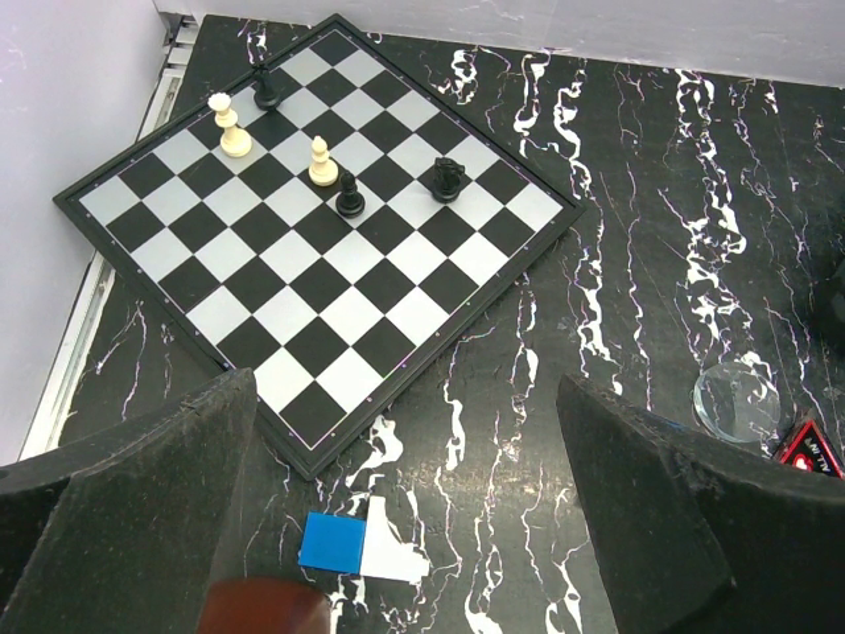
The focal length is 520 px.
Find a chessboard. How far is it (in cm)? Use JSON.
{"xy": [338, 307], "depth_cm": 39.8}
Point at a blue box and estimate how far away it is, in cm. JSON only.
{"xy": [333, 540], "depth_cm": 32.7}
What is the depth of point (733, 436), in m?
0.392
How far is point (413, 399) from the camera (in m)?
0.396
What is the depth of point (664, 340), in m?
0.422
